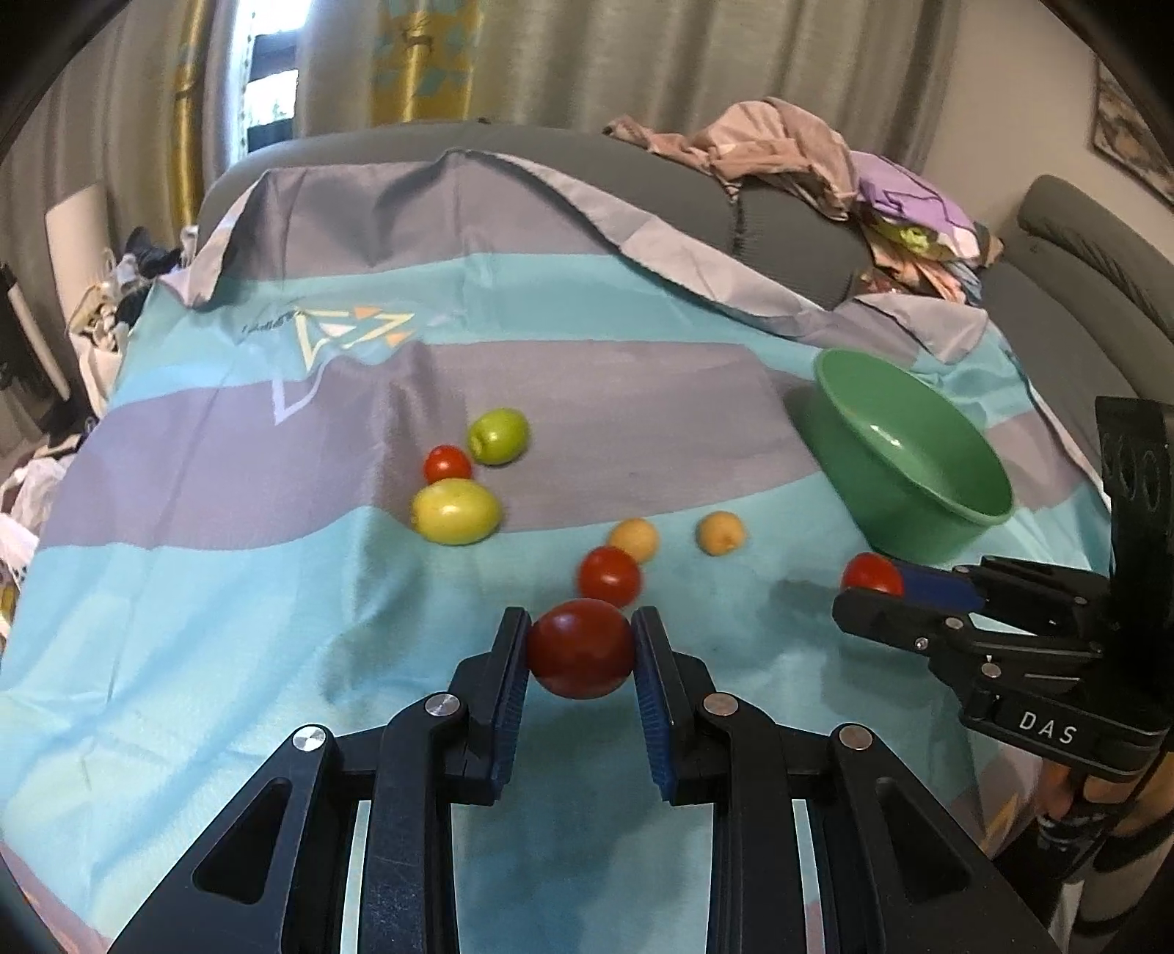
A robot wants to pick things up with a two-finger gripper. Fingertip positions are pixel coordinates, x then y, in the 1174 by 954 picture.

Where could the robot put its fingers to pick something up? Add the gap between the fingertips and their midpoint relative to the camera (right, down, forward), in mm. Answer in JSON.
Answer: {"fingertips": [[483, 409], [521, 476]], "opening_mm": 67, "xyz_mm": [-53, -39, 274]}

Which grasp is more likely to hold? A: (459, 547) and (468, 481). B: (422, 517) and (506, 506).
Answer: A

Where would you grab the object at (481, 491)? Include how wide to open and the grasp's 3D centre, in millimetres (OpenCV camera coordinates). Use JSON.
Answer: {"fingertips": [[440, 554], [462, 473]], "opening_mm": 54, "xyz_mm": [-69, 4, 225]}

